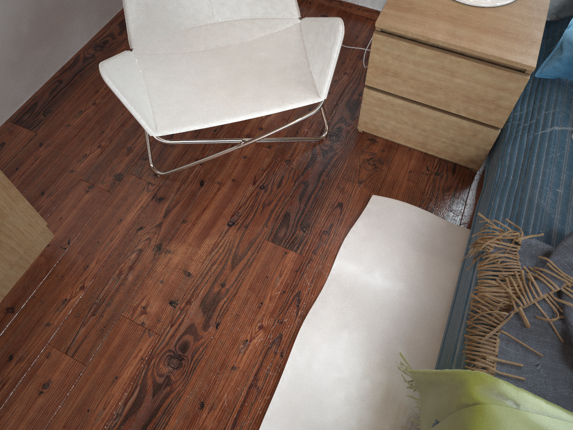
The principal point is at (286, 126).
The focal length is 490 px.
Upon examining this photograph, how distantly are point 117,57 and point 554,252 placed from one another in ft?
4.13

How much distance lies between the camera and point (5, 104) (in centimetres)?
179

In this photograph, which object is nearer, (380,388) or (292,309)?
(380,388)

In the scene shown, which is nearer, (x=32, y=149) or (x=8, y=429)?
(x=8, y=429)

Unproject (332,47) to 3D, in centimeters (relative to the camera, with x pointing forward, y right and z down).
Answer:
(141, 13, -23)

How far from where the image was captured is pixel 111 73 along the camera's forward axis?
4.34 feet

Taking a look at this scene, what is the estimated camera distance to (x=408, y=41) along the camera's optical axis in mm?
1359

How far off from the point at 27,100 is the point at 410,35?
1.45m

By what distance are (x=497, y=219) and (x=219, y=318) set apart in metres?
0.81

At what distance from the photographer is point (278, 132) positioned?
1769 mm

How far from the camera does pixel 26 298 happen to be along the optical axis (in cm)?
141

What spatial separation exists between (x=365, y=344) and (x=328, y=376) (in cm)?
13

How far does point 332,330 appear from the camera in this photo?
1324 millimetres

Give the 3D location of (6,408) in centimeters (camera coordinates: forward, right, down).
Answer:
(124, -71, 72)

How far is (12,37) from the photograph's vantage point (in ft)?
5.65

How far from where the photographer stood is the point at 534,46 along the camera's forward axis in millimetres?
1287

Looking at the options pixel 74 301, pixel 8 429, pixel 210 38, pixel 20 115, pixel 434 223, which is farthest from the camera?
pixel 20 115

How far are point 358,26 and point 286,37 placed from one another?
0.59m

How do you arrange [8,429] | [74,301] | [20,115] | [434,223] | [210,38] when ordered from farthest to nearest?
[20,115], [210,38], [434,223], [74,301], [8,429]

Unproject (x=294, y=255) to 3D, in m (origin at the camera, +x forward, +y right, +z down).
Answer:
(1.48, 0.02, 0.39)

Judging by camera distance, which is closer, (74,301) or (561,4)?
(74,301)

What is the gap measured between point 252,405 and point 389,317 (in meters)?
0.43

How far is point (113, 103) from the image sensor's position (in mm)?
1865
